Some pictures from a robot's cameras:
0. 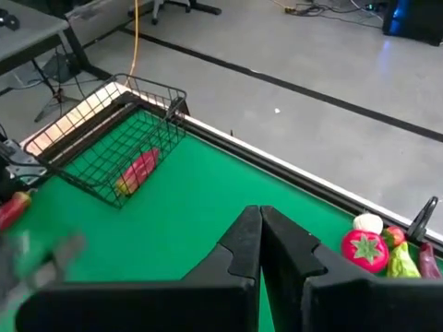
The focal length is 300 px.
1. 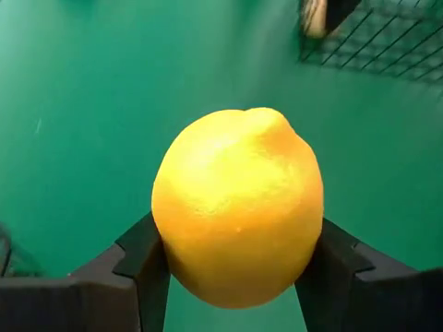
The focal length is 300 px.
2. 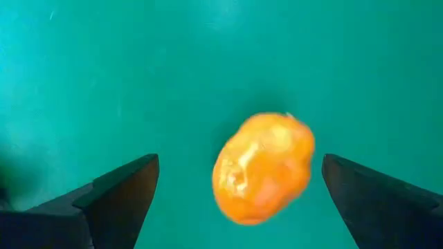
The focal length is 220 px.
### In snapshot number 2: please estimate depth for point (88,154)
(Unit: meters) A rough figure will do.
~0.2 m

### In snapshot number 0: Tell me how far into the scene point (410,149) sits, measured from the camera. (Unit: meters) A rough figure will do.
~1.7 m

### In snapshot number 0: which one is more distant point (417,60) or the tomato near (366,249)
point (417,60)

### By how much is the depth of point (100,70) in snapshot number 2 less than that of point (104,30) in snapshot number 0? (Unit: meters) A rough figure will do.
3.0 m

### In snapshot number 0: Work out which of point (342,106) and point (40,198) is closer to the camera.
point (40,198)

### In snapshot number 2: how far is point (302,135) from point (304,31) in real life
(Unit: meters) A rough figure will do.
~0.1 m

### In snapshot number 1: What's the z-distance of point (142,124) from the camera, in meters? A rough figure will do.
~0.4 m

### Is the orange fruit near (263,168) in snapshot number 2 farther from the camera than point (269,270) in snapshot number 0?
yep

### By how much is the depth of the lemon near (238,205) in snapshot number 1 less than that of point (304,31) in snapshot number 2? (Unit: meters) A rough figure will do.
0.1 m

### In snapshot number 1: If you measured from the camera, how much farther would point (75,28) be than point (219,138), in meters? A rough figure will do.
~0.3 m

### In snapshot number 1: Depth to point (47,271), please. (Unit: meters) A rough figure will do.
~0.3 m

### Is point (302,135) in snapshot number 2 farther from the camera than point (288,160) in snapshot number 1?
yep

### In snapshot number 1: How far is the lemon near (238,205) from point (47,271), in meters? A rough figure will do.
~0.3 m

